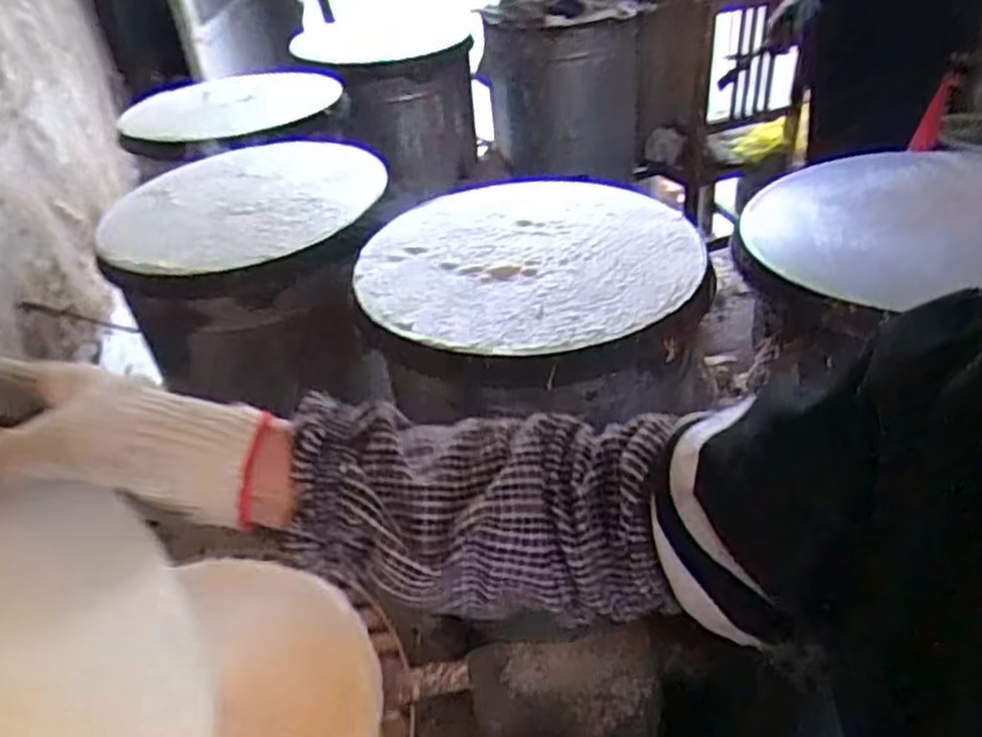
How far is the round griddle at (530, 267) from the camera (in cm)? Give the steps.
Opposite edges: (354, 267), (707, 267)
Physical size ~ 41.9 cm
Size in pixels = 707 - 354 = 353 px
Focal length ~ 790 px
Depth = focal length * physical size / size in pixels = 790 * 41.9 / 353 = 93.8 cm
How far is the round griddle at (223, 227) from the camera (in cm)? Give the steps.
Opposite edges: (100, 268), (380, 159)
Physical size ~ 40.9 cm
Size in pixels = sqrt((380 - 100)**2 + (268 - 159)**2) = 300 px
Depth = focal length * physical size / size in pixels = 790 * 40.9 / 300 = 107.7 cm
